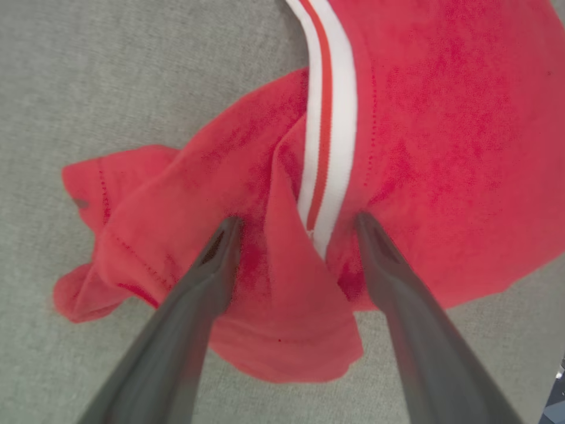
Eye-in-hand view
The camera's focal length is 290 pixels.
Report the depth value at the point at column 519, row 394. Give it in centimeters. 16.7 cm
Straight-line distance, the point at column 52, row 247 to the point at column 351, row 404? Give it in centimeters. 17.8 cm
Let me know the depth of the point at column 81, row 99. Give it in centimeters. 15.2 cm
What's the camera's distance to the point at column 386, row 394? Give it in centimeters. 15.8 cm
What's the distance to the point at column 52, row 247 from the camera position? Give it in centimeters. 15.5 cm
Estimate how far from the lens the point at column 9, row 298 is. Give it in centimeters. 15.8 cm
